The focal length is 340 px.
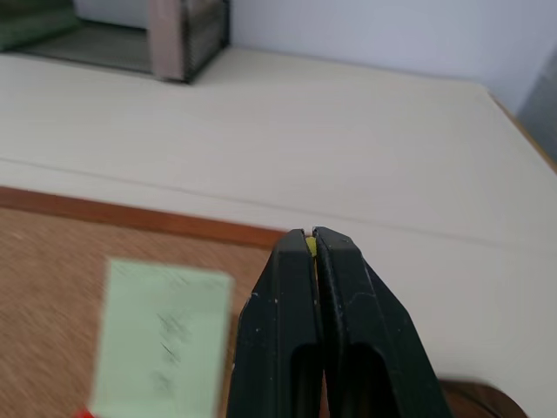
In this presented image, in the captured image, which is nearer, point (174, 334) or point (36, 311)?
point (174, 334)

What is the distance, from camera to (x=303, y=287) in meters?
0.067

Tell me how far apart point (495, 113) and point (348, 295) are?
54.0 centimetres

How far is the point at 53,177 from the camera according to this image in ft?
0.890

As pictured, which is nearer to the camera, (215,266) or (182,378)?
(182,378)

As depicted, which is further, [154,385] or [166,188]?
[166,188]

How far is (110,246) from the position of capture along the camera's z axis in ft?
0.683

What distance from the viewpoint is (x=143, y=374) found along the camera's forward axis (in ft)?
0.490

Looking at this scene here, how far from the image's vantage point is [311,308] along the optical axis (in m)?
0.063

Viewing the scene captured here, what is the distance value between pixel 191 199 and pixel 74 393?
15.1 centimetres

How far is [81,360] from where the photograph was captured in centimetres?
15.5

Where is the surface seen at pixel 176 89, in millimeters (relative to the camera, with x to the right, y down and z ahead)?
(-121, -151, 419)

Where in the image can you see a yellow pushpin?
(311, 248)

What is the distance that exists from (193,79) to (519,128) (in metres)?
0.441

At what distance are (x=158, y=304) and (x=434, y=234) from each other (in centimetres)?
21.4

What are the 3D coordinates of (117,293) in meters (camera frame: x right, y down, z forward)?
(-0.066, 0.035, 0.144)

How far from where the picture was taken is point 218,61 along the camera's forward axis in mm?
513

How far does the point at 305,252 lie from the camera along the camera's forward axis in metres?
0.076
